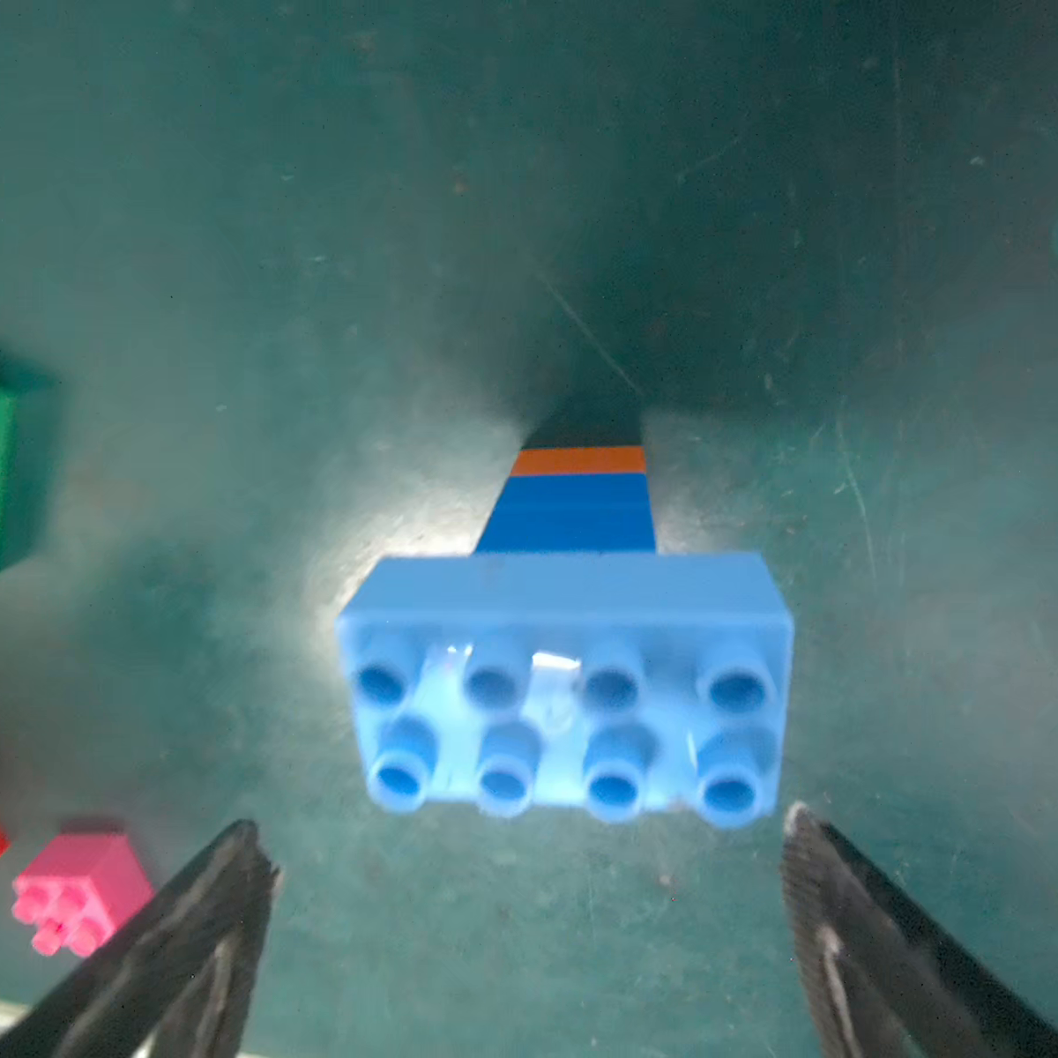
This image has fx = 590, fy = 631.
The long light blue lego brick @ 583,681 is at a depth of 82 millimetres.
The physical length of the long light blue lego brick @ 583,681 comes to roughly 61 millimetres.
